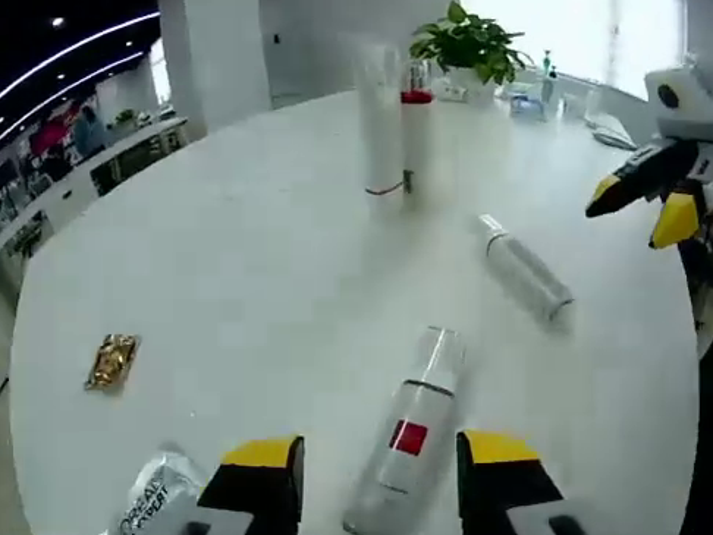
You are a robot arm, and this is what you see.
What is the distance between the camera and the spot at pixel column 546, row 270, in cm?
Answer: 20.2cm
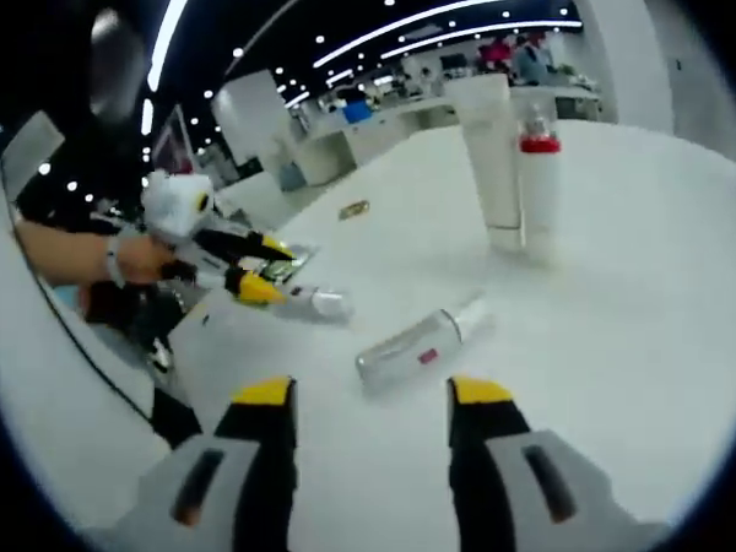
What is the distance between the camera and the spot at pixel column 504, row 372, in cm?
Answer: 16.8cm
